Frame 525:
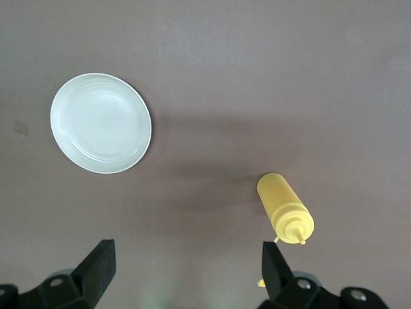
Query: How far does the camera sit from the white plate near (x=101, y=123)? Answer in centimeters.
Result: 50.9 centimeters.
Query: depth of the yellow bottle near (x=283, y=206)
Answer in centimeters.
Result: 40.5 centimeters.
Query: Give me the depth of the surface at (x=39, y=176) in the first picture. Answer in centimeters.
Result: 55.1 centimeters.
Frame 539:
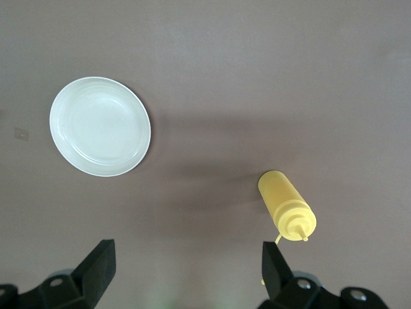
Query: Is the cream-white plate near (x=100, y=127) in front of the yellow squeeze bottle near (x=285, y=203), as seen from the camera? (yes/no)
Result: No.
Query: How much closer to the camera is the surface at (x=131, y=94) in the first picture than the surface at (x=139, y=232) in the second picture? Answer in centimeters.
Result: 10.5 centimeters.
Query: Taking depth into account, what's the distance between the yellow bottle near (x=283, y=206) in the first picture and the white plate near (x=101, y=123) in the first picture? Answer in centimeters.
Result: 38.4 centimeters.
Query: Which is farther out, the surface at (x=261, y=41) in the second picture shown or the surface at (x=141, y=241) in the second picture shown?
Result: The surface at (x=141, y=241) in the second picture shown.
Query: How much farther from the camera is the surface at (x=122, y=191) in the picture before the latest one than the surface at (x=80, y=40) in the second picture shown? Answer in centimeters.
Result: 8.9 centimeters.
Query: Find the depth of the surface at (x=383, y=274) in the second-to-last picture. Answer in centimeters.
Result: 62.0 centimeters.
